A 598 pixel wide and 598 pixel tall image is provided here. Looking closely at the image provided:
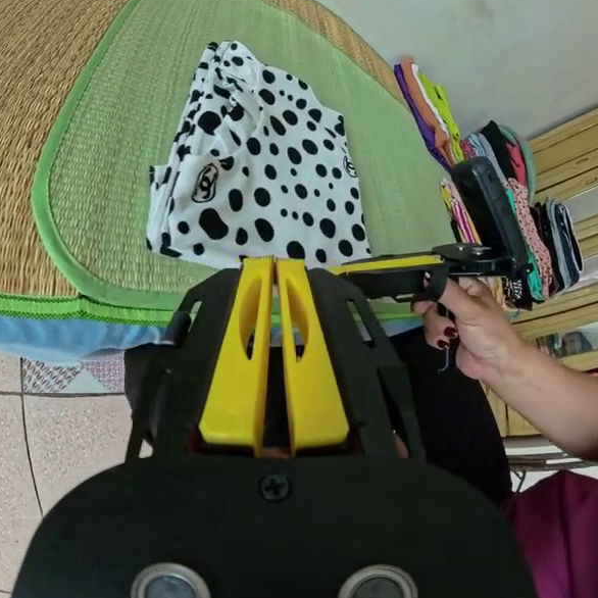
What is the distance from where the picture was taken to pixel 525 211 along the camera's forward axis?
0.94 metres

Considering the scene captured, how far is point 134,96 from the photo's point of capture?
1.042 feet

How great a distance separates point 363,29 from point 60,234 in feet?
5.50

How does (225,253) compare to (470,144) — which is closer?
(225,253)

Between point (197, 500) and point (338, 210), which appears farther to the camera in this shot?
point (338, 210)

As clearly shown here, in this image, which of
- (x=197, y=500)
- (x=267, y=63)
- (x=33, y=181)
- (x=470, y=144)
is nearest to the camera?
(x=197, y=500)

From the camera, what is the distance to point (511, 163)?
1.56 metres

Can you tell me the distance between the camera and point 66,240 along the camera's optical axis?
0.24m

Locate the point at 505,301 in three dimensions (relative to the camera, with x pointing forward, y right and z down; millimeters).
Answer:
(998, 837, 29)

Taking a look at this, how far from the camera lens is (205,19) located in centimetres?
44.6

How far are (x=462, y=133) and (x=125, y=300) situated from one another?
2.53 m

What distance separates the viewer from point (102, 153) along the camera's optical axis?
0.28 meters

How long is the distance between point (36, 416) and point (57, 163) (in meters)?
0.93

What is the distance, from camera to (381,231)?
68.3cm

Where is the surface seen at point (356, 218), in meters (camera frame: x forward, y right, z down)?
(0.564, 0.119, -0.161)

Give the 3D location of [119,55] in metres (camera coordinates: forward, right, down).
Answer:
(0.303, -0.293, -0.399)

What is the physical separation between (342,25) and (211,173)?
1341 mm

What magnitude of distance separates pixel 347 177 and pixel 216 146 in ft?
1.03

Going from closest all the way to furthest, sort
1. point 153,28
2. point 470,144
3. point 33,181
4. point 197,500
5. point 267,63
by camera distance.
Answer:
1. point 197,500
2. point 33,181
3. point 153,28
4. point 267,63
5. point 470,144

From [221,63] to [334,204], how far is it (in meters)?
0.35

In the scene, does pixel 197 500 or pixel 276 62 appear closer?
pixel 197 500

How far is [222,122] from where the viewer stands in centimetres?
36.6

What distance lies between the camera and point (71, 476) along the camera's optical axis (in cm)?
69.9
